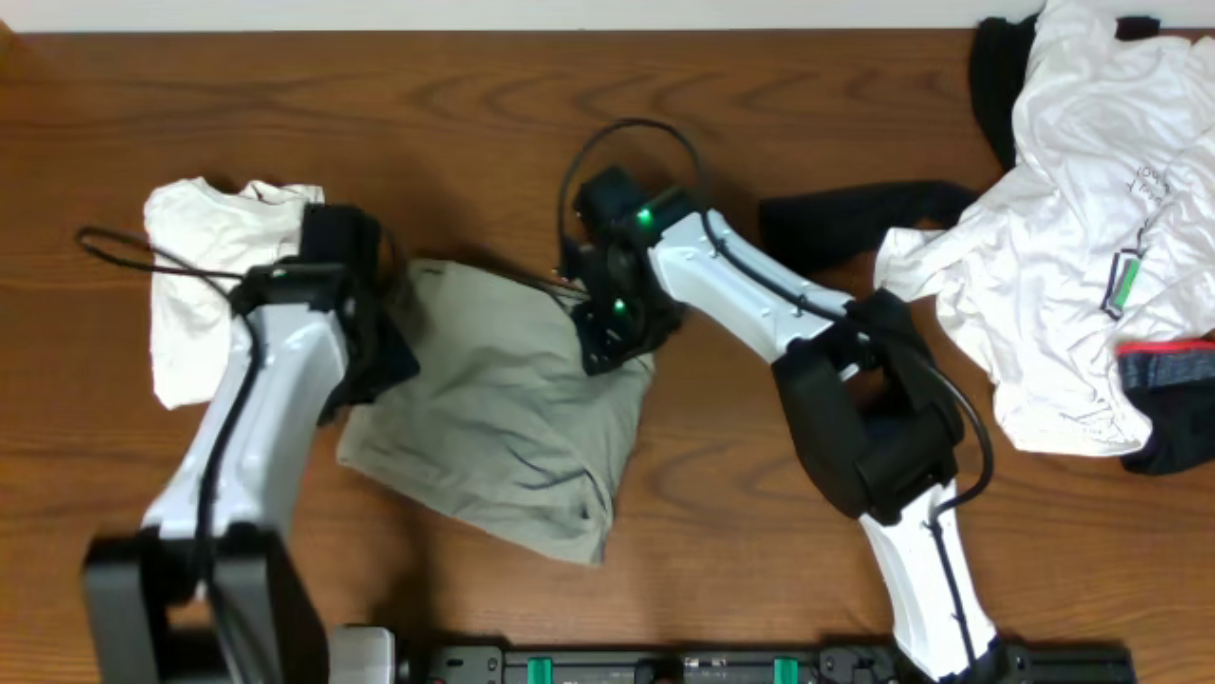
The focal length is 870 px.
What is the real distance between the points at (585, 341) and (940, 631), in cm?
42.8
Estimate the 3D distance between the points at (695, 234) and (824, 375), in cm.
18.4
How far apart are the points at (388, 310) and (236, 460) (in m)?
0.32
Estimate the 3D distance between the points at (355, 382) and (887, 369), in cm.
42.3
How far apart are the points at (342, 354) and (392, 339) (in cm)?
18.5
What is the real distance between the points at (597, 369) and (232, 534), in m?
0.51
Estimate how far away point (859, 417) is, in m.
0.54
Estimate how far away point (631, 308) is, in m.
0.81
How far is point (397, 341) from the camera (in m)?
0.77
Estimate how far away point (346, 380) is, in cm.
71.1
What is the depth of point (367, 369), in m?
0.71
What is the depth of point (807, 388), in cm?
52.6
